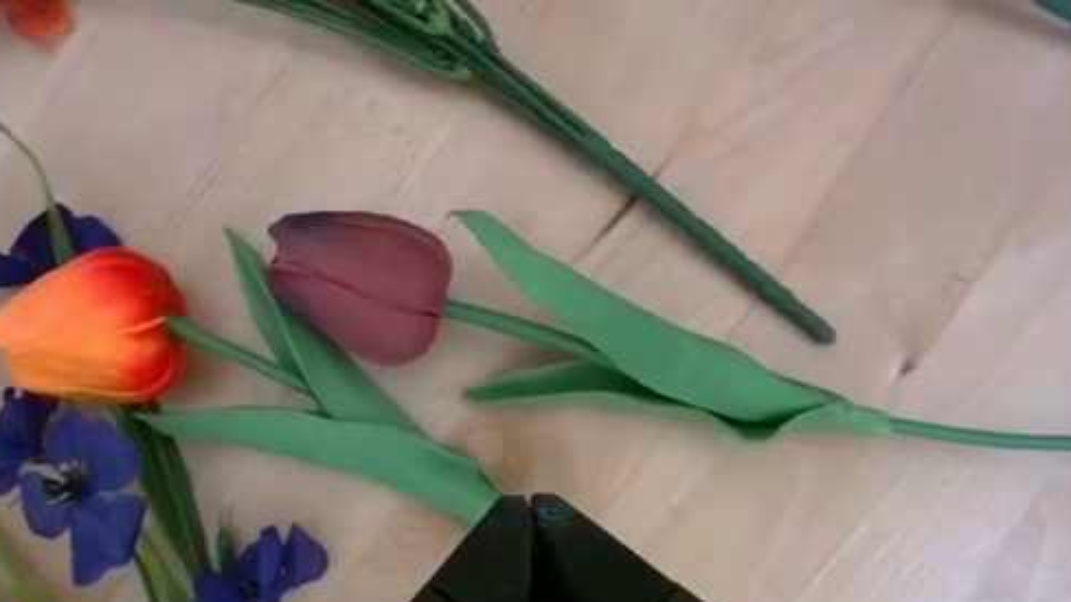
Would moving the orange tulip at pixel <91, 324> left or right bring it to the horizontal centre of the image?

Right

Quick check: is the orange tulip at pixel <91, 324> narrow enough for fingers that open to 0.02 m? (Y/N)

N

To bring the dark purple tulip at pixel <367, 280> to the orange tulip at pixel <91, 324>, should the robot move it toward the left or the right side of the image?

Left

